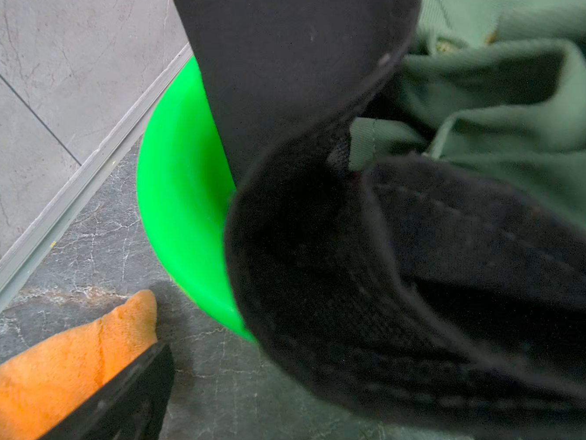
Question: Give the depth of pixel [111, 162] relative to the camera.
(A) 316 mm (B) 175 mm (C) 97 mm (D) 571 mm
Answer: A

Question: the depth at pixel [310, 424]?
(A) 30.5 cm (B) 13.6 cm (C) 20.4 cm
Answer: B

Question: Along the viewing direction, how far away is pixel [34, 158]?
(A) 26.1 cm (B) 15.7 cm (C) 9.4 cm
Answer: A

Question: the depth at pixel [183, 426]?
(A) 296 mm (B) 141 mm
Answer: B

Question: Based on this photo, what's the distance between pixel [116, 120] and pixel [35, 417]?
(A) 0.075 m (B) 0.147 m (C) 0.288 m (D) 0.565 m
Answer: C

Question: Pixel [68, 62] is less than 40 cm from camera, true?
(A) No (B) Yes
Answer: B

